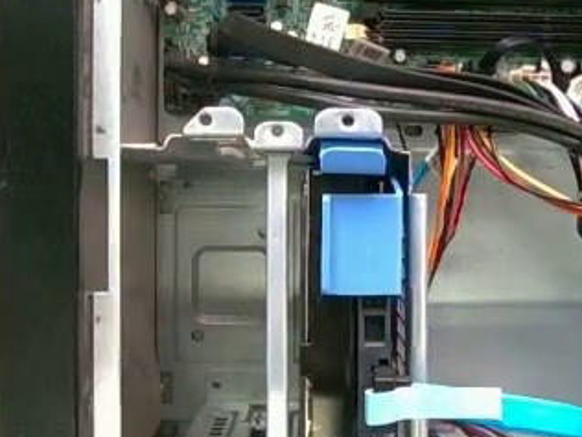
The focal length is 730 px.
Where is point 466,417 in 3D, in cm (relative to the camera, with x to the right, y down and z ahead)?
(4.4, 5.0, 18.1)

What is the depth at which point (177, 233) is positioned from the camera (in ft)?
1.13

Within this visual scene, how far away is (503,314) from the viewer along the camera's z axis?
1.131 ft

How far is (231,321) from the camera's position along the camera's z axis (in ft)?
1.13

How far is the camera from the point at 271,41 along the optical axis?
0.26 metres

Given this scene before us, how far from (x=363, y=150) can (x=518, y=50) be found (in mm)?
165

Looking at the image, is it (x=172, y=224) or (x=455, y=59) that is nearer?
(x=455, y=59)

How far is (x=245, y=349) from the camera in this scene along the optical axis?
34.6cm

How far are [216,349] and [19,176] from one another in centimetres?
18.9

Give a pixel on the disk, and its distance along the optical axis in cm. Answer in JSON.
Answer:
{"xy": [363, 246], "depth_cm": 18.7}

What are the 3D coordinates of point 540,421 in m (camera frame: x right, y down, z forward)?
(0.063, 0.051, 0.180)

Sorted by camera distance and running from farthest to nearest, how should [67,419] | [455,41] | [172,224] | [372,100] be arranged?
[172,224] > [455,41] > [372,100] > [67,419]

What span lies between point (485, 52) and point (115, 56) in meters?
0.19

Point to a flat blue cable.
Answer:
[487,412]

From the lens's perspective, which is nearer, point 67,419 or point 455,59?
point 67,419

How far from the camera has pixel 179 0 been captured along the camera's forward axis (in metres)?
0.32

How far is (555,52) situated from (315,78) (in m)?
0.13

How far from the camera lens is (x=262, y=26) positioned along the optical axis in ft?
0.85

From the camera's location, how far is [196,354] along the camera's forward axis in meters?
0.34
